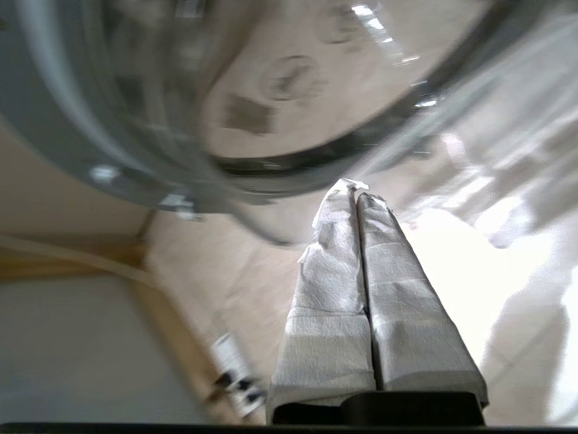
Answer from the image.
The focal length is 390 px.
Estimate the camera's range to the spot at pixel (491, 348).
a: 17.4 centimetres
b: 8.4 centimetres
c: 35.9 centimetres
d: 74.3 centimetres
d
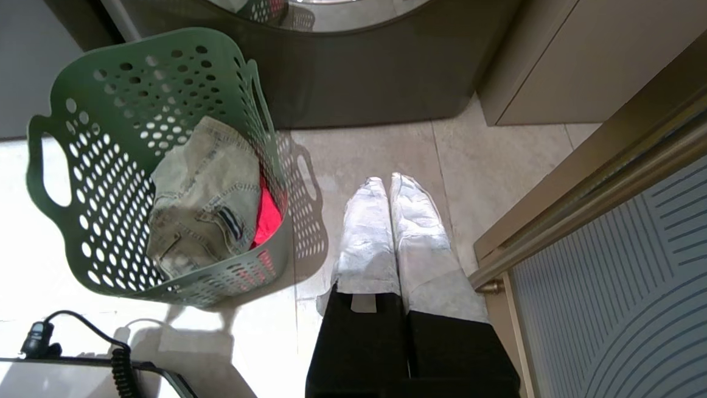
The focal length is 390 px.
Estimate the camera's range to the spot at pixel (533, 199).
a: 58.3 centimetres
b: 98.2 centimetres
a
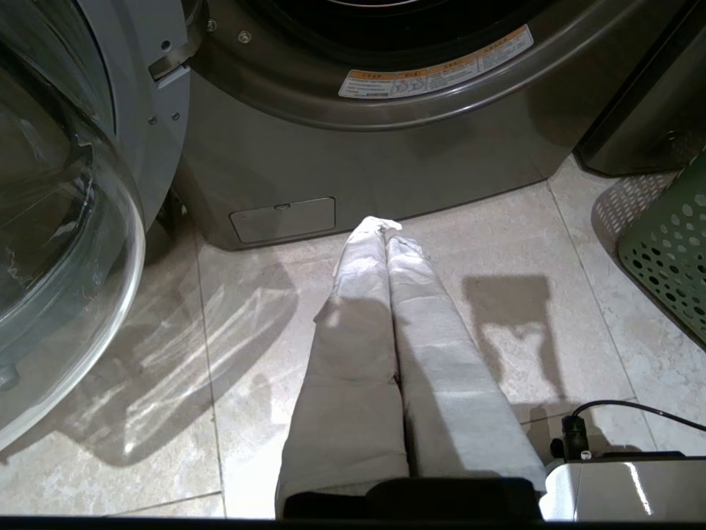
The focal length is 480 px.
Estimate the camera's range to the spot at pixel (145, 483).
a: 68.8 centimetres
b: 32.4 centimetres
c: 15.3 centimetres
a
